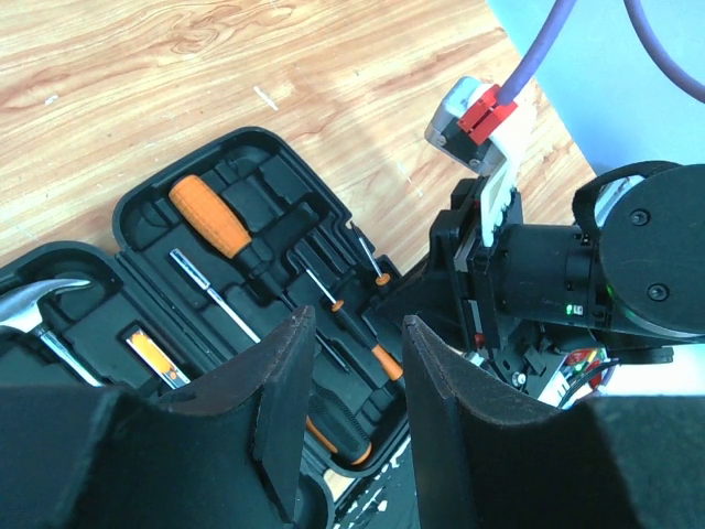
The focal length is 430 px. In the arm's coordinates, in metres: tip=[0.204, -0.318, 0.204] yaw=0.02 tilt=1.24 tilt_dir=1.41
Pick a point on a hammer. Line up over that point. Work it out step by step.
Hammer: pixel (20, 314)
Going straight down, the gripper lands at: (237, 366)
Offset right in the image ≈ -0.129 m
Offset up in the image ≈ 0.017 m
Image right, in the arm's axes = (cos(yaw), sin(yaw)) = (cos(0.02), sin(0.02)) = (1.000, 0.020)
Image up, in the arm's axes = (-sin(yaw), cos(yaw)) = (-0.020, 1.000)
Move = offset right × image right + offset up × image up = -0.129 × (1.000, 0.020) + 0.017 × (-0.020, 1.000) = (-0.129, 0.014) m
New position = tip + move = (0.204, -0.318) + (-0.129, 0.014) = (0.075, -0.304) m
Length of the move = √((-0.129)² + 0.014²) = 0.130 m
Lined up before the move (within 0.02 m)? 0.130 ≥ 0.02, so no
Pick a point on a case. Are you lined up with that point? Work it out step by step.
Case: pixel (294, 219)
Going straight down, the gripper lands at: (237, 366)
Offset right in the image ≈ 0.030 m
Offset up in the image ≈ 0.117 m
Image right, in the arm's axes = (cos(yaw), sin(yaw)) = (cos(0.02), sin(0.02)) = (1.000, 0.020)
Image up, in the arm's axes = (-sin(yaw), cos(yaw)) = (-0.020, 1.000)
Move = offset right × image right + offset up × image up = 0.030 × (1.000, 0.020) + 0.117 × (-0.020, 1.000) = (0.028, 0.118) m
New position = tip + move = (0.204, -0.318) + (0.028, 0.118) = (0.232, -0.200) m
Length of the move = √(0.028² + 0.118²) = 0.121 m
Lined up (within 0.02 m)? 0.121 ≥ 0.02, so no
